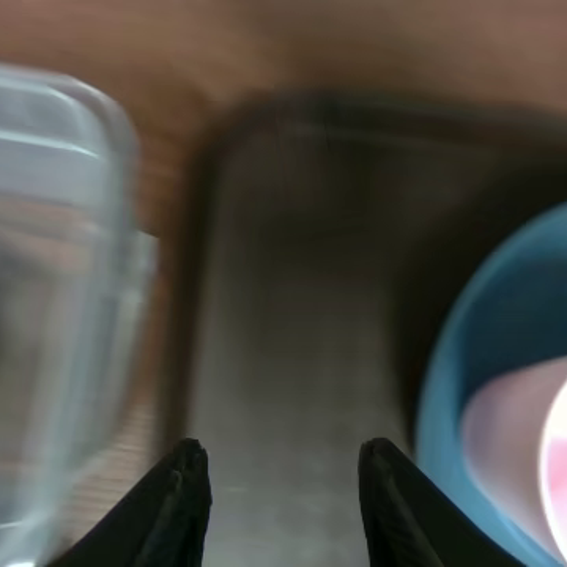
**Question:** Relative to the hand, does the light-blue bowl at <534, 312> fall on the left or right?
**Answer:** right

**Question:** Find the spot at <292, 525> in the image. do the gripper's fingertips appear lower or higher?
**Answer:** higher

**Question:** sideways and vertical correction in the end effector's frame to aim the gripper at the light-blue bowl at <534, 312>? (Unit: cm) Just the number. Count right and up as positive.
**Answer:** [11.6, -4.0]

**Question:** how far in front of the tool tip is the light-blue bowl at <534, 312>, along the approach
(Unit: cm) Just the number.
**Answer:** 13.0

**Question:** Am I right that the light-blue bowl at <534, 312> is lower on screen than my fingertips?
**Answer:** no

